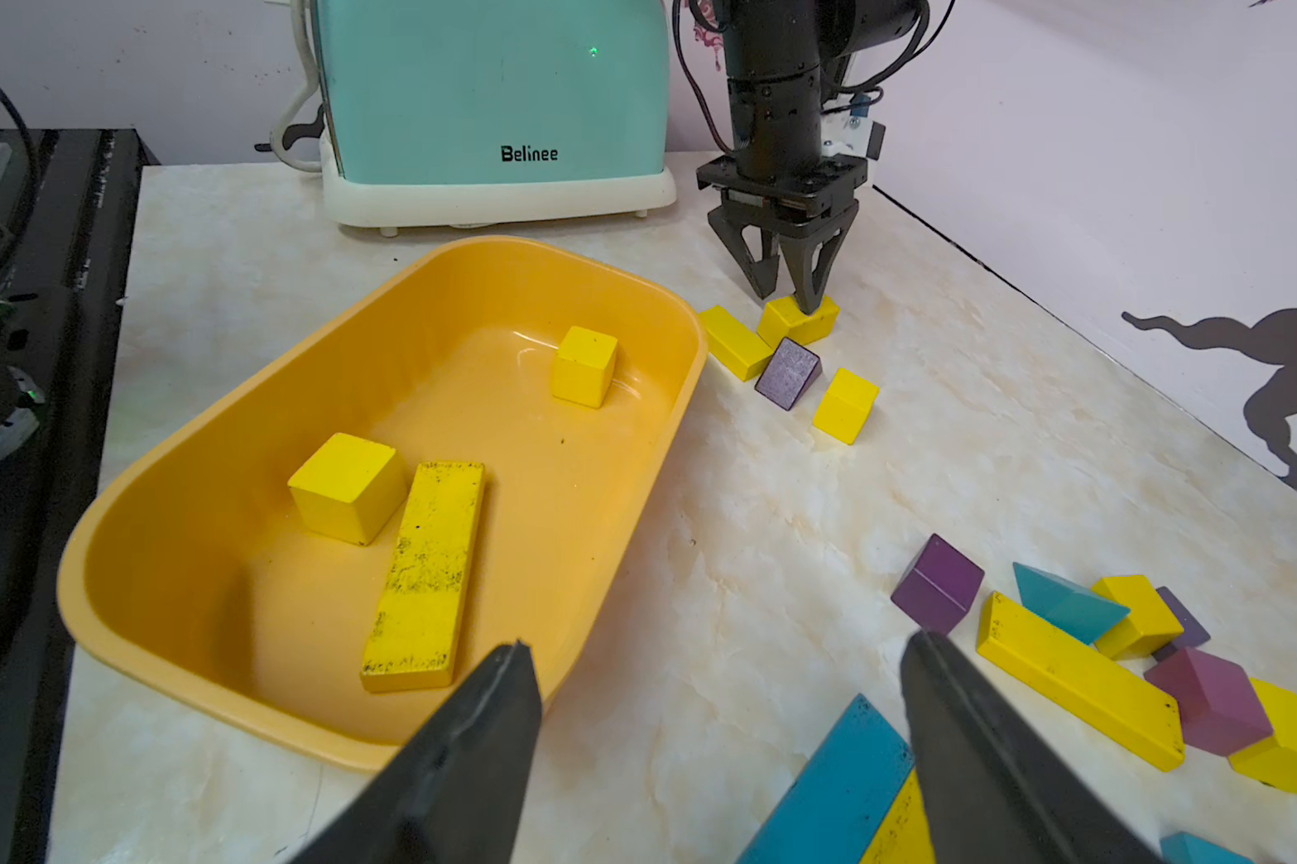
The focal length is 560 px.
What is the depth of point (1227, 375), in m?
0.504
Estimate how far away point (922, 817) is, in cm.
21.0
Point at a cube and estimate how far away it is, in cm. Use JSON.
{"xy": [584, 367], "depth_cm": 31.8}
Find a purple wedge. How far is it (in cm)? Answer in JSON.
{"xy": [787, 375], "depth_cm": 37.9}
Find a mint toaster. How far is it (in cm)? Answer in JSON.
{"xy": [497, 56], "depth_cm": 38.7}
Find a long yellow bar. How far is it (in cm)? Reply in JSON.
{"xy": [1081, 681], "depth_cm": 26.5}
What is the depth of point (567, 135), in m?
0.435
